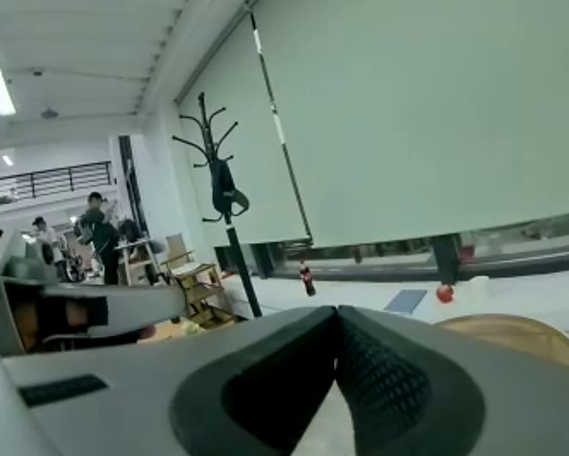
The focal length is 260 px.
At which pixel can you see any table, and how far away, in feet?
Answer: [518, 342], 2.0 ft
